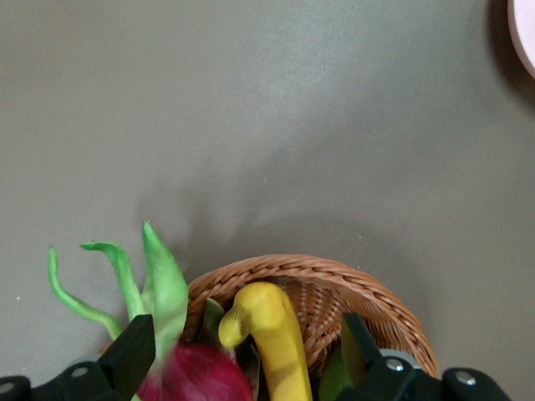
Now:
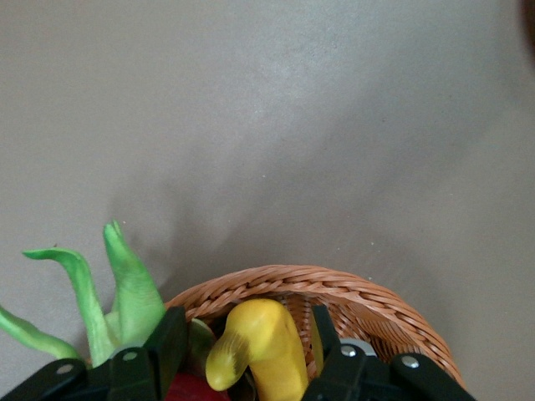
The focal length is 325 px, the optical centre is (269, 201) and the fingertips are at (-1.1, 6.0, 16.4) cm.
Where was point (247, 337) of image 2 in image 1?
[250, 310]
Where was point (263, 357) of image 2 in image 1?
[264, 326]
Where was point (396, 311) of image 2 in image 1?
[374, 291]
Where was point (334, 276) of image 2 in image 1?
[323, 263]
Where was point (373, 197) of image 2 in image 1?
[359, 197]
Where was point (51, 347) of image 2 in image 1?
[100, 317]
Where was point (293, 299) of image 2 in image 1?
[292, 285]
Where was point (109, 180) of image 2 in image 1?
[135, 187]
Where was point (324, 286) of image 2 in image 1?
[314, 271]
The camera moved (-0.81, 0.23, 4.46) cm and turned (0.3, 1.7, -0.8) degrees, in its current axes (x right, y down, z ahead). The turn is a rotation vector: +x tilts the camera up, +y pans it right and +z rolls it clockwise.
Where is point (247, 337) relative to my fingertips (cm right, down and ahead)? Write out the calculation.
Match in image 1: (250, 310)
Lens distortion: small
Corrected for the turn = (250, 310) rotated by (-0.3, -1.7, 0.8) degrees = (239, 312)
Shift in y = 312 - 337 = -25 px
Pixels from centre = 312 - 201 = 111 px
Depth = (focal length * move down - pixels from centre * move ahead) / shift = (325 * 0.23 - 111 * 4.46) / (-25) = (74.75 - 495.06) / (-25) = -420.31 / (-25) = 16.8 cm
Right of the camera = (x - centre x) * depth / focal length = (247 - 269) * 16.8 / 325 = -1.1 cm
Down from the camera = (y - centre y) * depth / focal length = (337 - 201) * 16.8 / 325 = 7.0 cm
From the fingertips = (right, down, depth) - fingertips = (-1.1, 7.0, 16.8) - (-1.1, 6.0, 16.4) = (0.0, 1.0, 0.4) cm
Would the fingertips close on that exact spot? maybe
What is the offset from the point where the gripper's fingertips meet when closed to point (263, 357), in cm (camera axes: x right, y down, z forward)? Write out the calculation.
Match in image 1: (264, 326)
Lens distortion: small
Corrected for the turn = (264, 326) rotated by (-0.3, -1.7, 0.8) degrees = (253, 328)
Shift in y = 328 - 357 = -29 px
Pixels from centre = 328 - 201 = 127 px
Depth = (focal length * move down - pixels from centre * move ahead) / shift = (325 * 0.23 - 127 * 4.46) / (-29) = (74.75 - 566.42) / (-29) = -491.67 / (-29) = 17.0 cm
Right of the camera = (x - centre x) * depth / focal length = (263 - 269) * 17.0 / 325 = -0.3 cm
Down from the camera = (y - centre y) * depth / focal length = (357 - 201) * 17.0 / 325 = 8.2 cm
From the fingertips = (right, down, depth) - fingertips = (-0.3, 8.2, 17.0) - (-1.1, 6.0, 16.4) = (0.8, 2.2, 0.6) cm
Would the fingertips close on that exact spot? no
